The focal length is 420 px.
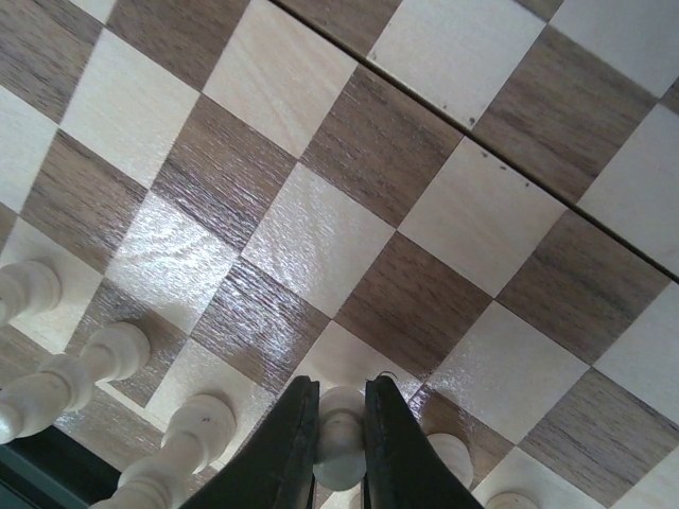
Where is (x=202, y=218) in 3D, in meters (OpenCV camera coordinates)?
(-0.038, -0.009, 0.113)

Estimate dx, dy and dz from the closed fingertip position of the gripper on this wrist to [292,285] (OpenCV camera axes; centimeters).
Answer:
(-1.4, -2.5, 1.8)

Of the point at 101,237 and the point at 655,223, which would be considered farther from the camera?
the point at 101,237

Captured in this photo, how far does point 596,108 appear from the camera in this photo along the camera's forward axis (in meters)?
0.10

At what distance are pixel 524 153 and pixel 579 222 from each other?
0.02 meters

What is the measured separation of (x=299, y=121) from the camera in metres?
0.10

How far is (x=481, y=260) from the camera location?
104 mm

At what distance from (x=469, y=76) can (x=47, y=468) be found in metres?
0.21

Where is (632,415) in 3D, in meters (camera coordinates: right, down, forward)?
(0.076, 0.042, 0.107)

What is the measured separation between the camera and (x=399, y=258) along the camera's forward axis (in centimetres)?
10.7

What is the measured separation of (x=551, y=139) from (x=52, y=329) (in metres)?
0.15

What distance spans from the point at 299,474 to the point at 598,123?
0.10 metres

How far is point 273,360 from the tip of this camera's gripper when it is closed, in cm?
3.0

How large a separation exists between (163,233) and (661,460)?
0.480ft

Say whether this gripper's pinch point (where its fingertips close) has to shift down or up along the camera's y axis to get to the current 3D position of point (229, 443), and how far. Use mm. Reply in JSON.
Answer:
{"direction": "down", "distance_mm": 24}

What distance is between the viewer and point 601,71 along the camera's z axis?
0.09 meters

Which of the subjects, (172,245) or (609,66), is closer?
(609,66)

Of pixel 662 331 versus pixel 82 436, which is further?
pixel 82 436

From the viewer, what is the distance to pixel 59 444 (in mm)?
178

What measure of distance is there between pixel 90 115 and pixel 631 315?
150 mm

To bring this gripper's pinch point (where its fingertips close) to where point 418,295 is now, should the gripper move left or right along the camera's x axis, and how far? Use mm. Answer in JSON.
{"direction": "right", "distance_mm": 19}

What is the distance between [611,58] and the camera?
0.09m

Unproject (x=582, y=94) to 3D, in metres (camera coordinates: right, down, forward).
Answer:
(0.056, -0.037, 0.095)

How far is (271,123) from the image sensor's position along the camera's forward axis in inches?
4.14

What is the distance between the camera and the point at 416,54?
0.10m
